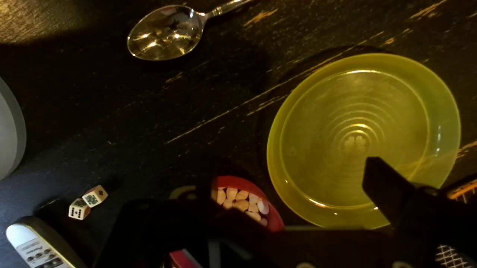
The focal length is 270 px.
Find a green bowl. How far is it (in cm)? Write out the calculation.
Position in the image: (316, 123)
Edges: (281, 198), (442, 81)
Span in pixels = √((442 − 281)² + (198 − 81)²) = 199 px
Physical span ≈ 18.7 cm
Depth = focal length × physical span ÷ span in pixels = 270 × 18.7 ÷ 199 = 25.4 cm
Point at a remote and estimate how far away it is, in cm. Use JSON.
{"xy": [40, 247], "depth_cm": 30.3}
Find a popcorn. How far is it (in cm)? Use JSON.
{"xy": [241, 201], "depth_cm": 29.0}
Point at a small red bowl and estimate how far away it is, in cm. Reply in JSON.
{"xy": [273, 219], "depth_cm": 28.5}
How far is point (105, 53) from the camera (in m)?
0.26
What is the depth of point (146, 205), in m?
0.11
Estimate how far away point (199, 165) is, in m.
0.29
